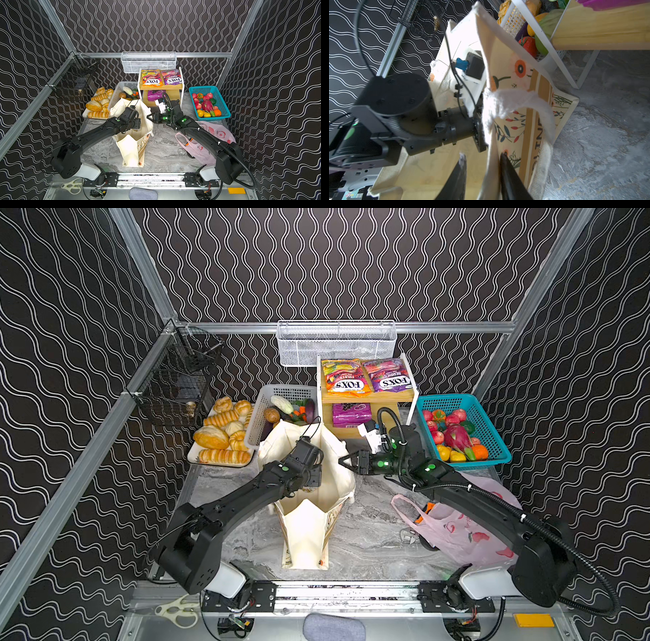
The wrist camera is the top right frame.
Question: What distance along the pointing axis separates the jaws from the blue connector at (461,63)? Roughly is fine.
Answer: 4 in

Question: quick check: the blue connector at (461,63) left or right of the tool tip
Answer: left

